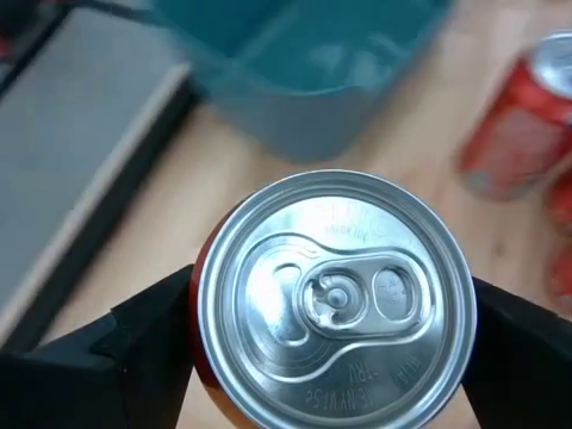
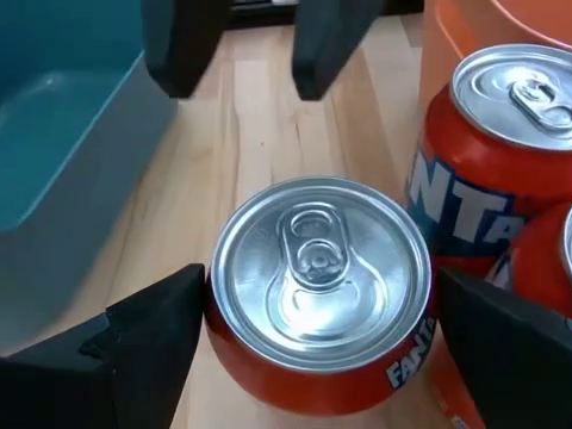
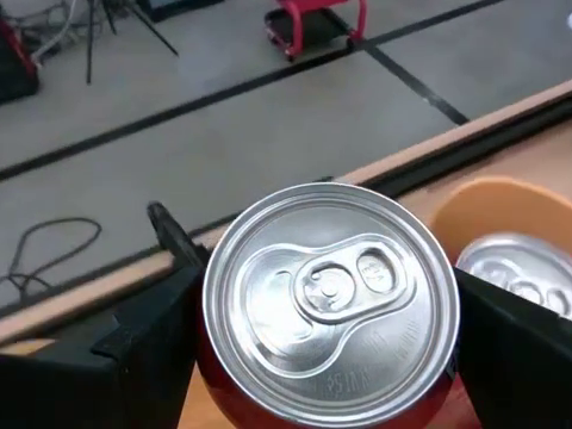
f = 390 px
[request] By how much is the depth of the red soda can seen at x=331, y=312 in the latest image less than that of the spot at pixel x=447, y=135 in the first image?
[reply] 277 millimeters
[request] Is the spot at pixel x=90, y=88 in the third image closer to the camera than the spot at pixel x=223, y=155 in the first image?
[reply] no
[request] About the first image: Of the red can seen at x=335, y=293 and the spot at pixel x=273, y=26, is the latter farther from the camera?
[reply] yes
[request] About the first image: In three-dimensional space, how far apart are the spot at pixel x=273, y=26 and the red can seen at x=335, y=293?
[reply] 415 millimeters
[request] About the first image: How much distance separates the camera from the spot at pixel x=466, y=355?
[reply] 72 millimeters
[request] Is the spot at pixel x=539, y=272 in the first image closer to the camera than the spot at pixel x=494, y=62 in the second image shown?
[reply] no
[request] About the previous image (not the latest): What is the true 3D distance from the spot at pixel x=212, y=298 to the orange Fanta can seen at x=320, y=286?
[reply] 26 millimeters
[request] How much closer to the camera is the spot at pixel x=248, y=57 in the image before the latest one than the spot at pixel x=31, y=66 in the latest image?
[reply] 1615 millimeters
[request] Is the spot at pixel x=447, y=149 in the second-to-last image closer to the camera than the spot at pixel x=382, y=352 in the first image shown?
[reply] no
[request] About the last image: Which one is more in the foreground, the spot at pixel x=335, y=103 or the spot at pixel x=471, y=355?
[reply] the spot at pixel x=471, y=355
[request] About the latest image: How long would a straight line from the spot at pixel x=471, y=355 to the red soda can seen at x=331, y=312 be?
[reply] 37 millimeters
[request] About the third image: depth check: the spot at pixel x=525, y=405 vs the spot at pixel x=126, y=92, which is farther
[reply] the spot at pixel x=126, y=92
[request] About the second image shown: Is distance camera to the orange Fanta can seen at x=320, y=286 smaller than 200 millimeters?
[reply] yes
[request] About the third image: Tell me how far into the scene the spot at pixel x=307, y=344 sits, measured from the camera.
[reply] 76 millimeters
